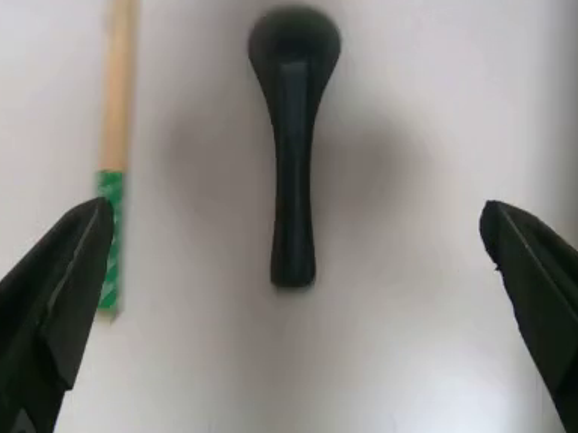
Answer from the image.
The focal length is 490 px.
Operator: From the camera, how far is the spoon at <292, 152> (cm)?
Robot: 23.8 centimetres
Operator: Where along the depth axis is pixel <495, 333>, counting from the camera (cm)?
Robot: 24.4 centimetres
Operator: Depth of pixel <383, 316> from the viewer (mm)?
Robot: 244 millimetres
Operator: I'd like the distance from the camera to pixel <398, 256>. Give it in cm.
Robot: 24.9 centimetres
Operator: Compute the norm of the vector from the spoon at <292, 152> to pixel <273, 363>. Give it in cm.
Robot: 10.4 centimetres
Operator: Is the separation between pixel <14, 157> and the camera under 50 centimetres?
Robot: yes
